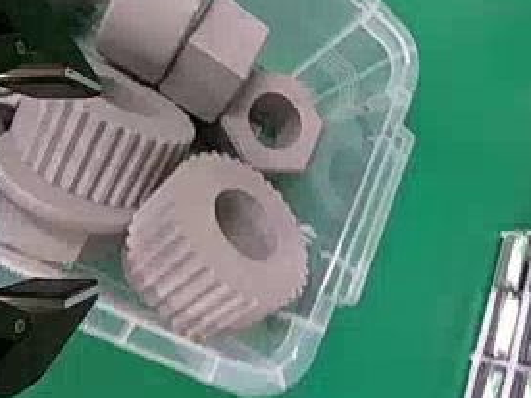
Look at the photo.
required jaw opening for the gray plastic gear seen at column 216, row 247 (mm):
94
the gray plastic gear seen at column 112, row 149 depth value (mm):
237
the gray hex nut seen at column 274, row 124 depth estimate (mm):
398
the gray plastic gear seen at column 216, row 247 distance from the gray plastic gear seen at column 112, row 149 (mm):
83
